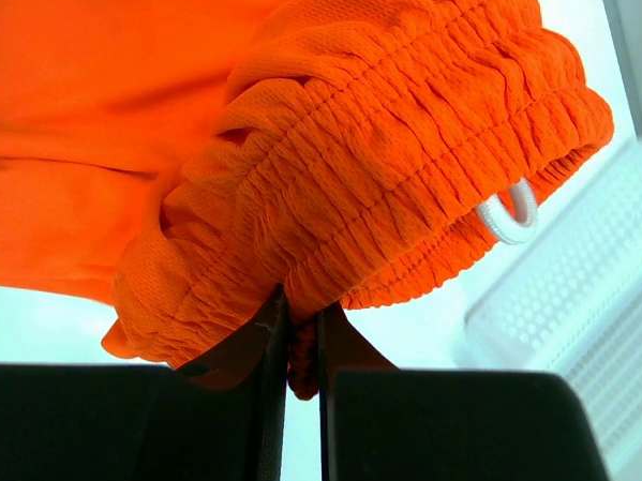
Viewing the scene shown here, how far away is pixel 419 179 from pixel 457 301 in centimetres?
33.7

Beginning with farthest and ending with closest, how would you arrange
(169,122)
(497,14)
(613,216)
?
(613,216)
(169,122)
(497,14)

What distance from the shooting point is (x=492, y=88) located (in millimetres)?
107

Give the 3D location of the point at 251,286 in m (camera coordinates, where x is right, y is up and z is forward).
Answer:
(-0.022, -0.015, 0.136)

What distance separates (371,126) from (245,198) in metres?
0.043

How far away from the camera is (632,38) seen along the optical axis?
0.397 meters

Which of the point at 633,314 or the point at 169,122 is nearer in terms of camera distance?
the point at 169,122

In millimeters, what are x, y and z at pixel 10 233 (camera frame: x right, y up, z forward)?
(-162, 4, 217)

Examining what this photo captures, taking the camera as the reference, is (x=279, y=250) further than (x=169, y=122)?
No

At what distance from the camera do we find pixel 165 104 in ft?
0.793

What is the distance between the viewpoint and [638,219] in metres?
0.352

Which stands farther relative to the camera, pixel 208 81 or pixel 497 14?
pixel 208 81

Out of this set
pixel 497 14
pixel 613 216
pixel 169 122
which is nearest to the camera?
pixel 497 14

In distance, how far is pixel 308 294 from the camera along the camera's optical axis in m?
0.116

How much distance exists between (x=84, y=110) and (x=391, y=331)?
0.299 metres

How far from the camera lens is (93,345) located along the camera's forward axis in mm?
281

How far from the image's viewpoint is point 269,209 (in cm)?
12.1

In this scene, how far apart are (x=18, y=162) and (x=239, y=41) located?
0.137 meters

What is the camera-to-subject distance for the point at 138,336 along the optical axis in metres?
0.151

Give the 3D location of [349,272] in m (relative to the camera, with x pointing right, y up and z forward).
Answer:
(0.008, -0.009, 0.112)

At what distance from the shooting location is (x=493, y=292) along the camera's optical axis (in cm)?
42.6

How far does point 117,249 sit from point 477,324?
0.330m
